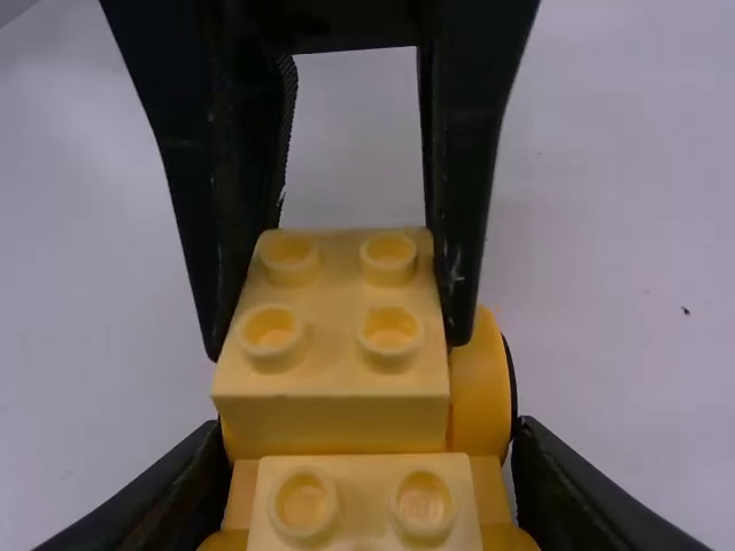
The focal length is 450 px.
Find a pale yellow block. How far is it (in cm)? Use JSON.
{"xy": [407, 499], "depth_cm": 6.4}
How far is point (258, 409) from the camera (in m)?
0.065
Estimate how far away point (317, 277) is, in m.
0.078
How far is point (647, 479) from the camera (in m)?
0.102
